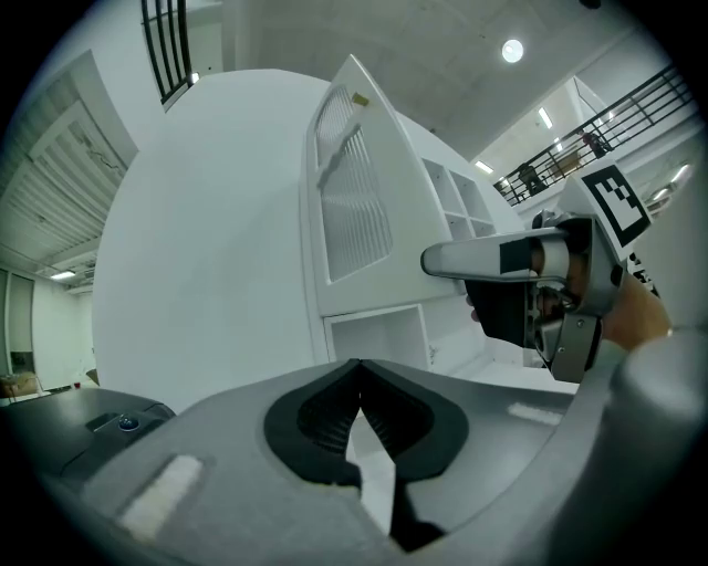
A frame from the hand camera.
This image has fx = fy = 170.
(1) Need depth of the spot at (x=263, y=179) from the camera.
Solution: approximately 622 millimeters
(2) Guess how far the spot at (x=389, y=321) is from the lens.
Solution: approximately 609 millimeters
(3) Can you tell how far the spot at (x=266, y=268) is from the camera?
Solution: approximately 562 millimeters
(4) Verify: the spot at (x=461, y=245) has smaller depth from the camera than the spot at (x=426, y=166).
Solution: yes
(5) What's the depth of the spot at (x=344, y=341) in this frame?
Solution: approximately 589 millimeters
